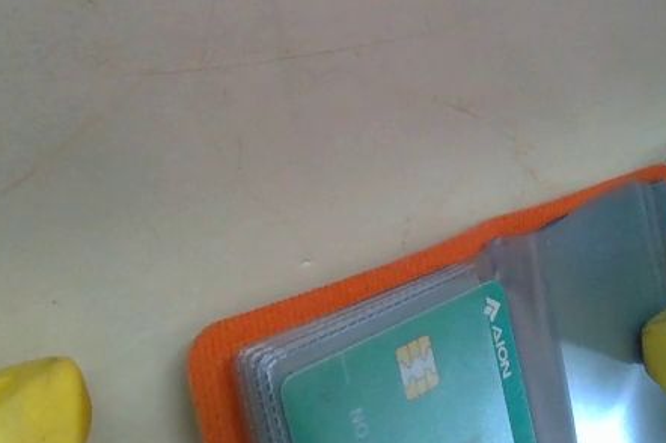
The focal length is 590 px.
> How far to the left or right of where the gripper is pointing is the card holder at (342,311)?
Left by 0.8 cm.
> How far from the camera would you say the card holder at (342,311) is?
a) 3.0 cm
b) 6.0 cm
c) 12.1 cm
d) 24.3 cm
c)
